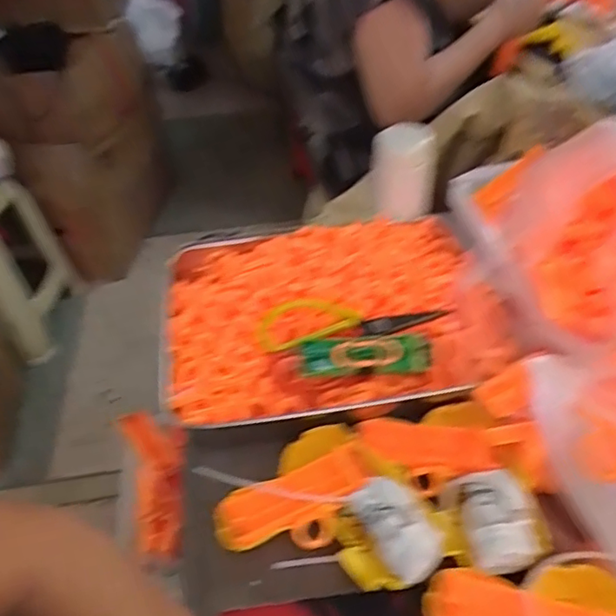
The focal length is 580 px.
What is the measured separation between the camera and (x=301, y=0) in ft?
3.19

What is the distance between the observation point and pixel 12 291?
147.0cm

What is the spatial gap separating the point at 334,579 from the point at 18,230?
60.99 inches

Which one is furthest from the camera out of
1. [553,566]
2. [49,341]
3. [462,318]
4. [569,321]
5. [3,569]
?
[49,341]

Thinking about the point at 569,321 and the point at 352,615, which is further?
the point at 569,321

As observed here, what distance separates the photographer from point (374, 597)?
394 mm

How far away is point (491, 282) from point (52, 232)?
1563 millimetres

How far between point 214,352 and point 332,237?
0.551 feet

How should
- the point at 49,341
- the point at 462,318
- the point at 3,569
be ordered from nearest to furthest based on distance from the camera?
1. the point at 3,569
2. the point at 462,318
3. the point at 49,341

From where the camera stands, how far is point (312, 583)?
40.5 centimetres

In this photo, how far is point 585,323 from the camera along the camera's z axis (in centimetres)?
45.6

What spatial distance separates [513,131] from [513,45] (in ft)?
0.93

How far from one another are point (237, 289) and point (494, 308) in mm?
235

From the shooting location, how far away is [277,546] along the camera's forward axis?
0.42m

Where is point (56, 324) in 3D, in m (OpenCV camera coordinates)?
(-0.698, 0.046, 1.619)

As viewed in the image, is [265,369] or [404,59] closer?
[265,369]

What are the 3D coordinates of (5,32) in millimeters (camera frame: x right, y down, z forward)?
(-919, -837, 1798)

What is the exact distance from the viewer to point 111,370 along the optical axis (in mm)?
1557

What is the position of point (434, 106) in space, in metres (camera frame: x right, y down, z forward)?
(0.222, -0.353, 1.012)

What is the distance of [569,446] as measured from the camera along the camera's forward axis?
1.354ft

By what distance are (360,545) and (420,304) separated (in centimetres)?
22.7

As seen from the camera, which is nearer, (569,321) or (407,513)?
(407,513)

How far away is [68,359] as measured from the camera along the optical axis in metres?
1.56
